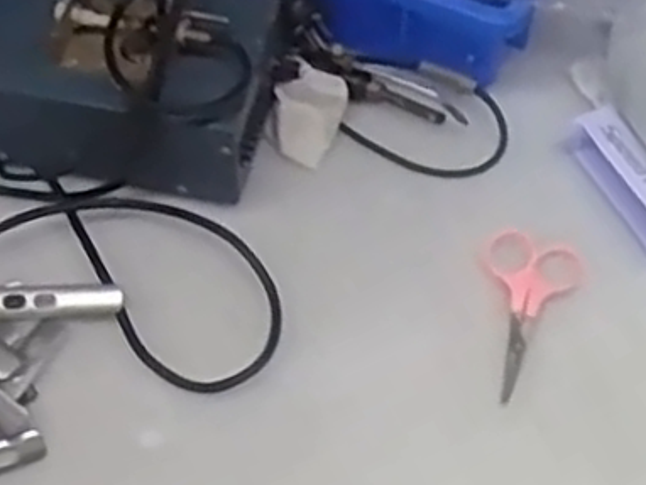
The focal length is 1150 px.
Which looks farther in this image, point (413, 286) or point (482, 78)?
point (482, 78)

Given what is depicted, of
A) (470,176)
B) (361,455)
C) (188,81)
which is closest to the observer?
(361,455)

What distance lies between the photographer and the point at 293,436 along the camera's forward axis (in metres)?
0.583

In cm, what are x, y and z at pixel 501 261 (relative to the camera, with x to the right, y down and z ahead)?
(10.2, 1.1, 65.6)

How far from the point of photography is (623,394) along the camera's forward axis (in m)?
0.602

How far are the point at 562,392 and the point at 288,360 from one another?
0.145 meters

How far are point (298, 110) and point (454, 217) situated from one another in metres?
0.116

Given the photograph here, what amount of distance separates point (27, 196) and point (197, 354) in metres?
0.143

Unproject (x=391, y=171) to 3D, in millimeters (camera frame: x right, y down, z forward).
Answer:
(42, -44, 709)

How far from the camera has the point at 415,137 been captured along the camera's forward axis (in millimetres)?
714

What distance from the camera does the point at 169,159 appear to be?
0.656m

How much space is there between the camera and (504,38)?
70.3 cm

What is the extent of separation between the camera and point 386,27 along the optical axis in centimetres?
70.0

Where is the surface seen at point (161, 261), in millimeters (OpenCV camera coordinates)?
(-91, 11, 649)

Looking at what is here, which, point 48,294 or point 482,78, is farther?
point 482,78

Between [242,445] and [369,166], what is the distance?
20.7 cm

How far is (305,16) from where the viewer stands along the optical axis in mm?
697

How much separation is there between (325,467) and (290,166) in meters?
0.202

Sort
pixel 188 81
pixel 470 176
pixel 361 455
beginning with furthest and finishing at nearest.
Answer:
pixel 470 176, pixel 188 81, pixel 361 455

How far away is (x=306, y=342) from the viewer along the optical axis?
0.615m

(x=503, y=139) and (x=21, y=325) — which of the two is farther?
(x=503, y=139)

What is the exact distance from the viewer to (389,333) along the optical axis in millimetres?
620

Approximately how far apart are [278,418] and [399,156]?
7.92 inches
